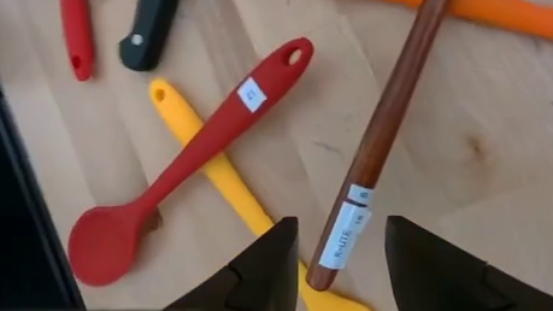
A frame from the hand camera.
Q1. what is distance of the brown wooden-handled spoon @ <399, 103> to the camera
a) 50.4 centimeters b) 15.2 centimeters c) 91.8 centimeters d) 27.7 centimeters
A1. b

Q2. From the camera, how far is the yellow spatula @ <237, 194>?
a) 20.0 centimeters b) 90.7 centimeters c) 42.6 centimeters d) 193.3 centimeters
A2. a

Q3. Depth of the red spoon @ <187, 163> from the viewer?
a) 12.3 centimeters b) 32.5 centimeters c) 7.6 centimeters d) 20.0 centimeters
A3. d

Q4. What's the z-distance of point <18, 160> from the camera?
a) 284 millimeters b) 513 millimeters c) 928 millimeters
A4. a

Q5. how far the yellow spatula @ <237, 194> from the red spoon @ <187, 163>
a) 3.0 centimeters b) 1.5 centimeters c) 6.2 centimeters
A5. a

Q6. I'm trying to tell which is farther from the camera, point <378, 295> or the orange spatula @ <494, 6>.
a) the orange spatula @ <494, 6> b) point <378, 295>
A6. b

